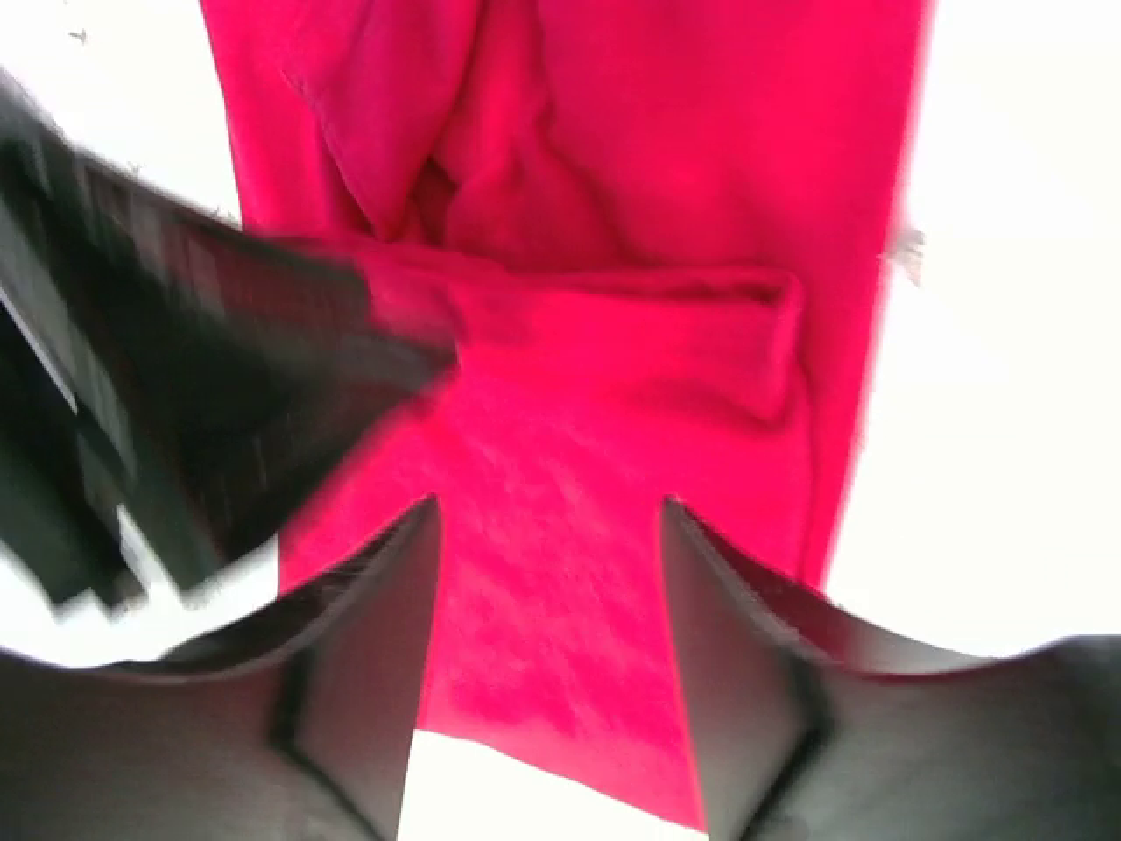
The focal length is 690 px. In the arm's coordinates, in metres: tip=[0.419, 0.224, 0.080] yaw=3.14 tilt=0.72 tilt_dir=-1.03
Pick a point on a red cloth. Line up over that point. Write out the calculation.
Red cloth: pixel (627, 200)
Where the gripper would land: (629, 446)
Gap right in the image ~ -0.001 m
Gap up in the image ~ 0.068 m
Image right, in the arm's axes = (cos(yaw), sin(yaw)) = (cos(3.14), sin(3.14)) = (-1.000, 0.002)
Image up, in the arm's axes = (-sin(yaw), cos(yaw)) = (-0.002, -1.000)
Move = gap right * image right + gap up * image up = -0.001 * (-1.000, 0.002) + 0.068 * (-0.002, -1.000) = (0.001, -0.068) m
New position = tip + move = (0.419, 0.224) + (0.001, -0.068) = (0.420, 0.156) m
Distance to move = sqrt(0.001**2 + (-0.068)**2) = 0.068 m
Lined up before the move (within 0.02 m)? 0.068 >= 0.02, so no
